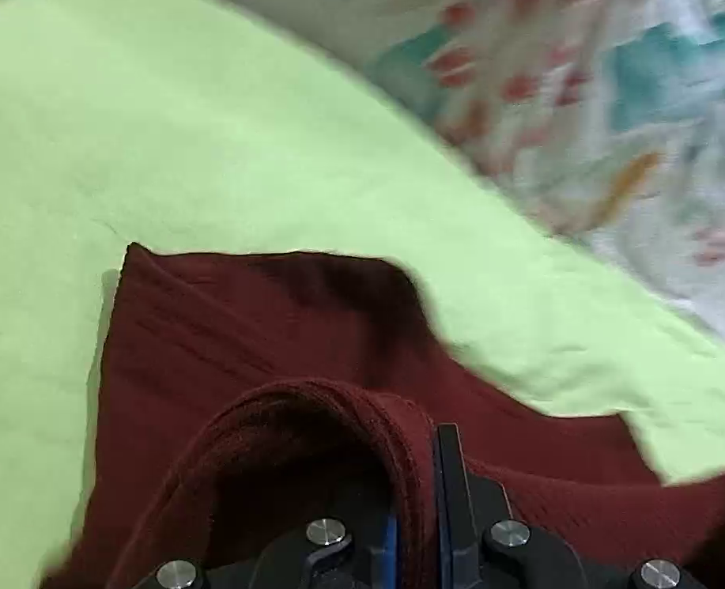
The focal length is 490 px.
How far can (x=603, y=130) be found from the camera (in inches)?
18.08

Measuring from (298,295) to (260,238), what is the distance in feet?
0.14

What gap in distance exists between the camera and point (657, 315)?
1.955 feet

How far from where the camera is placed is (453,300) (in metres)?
0.36

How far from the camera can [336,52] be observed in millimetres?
393

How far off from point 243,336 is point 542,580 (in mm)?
186

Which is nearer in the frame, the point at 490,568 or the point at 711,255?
the point at 490,568

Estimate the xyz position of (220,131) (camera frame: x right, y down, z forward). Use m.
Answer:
(-0.092, -0.104, 0.294)

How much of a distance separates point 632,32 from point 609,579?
0.49 m

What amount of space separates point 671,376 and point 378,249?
0.46 meters

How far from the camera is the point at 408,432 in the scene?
0.10 meters

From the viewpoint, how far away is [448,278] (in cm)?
37.0

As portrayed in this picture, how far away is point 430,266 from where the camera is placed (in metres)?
0.36

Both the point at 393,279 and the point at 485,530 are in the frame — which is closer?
the point at 485,530

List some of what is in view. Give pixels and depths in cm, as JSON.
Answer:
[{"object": "floral white quilt", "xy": [585, 42], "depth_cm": 38.2}, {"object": "dark red knit garment", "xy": [235, 334], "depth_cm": 22.4}]

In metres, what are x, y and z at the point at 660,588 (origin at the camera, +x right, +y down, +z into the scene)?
(0.045, 0.046, 0.055)

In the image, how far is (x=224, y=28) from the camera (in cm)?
33.1

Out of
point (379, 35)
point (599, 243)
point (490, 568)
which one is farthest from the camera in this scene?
point (599, 243)
